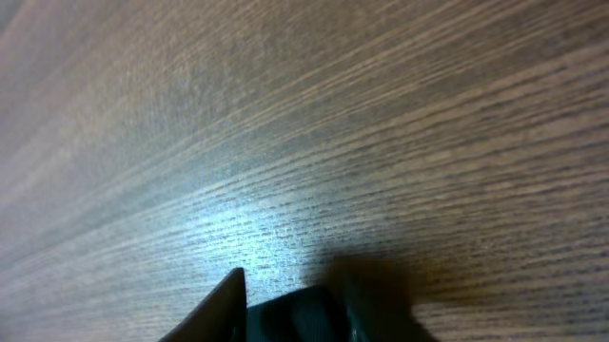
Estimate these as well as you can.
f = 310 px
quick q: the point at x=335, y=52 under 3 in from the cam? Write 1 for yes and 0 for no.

0

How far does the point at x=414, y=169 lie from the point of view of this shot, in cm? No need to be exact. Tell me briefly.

The distance between the lens and the point at x=414, y=169 is 9 cm.

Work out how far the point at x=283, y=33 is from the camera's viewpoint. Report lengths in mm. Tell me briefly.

Relative to the camera, the point at x=283, y=33 sits at a depth of 120 mm.

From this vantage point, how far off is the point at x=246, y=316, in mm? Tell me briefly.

The camera is separated from the point at x=246, y=316 by 95 mm.

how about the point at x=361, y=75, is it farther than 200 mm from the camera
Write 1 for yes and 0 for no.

0

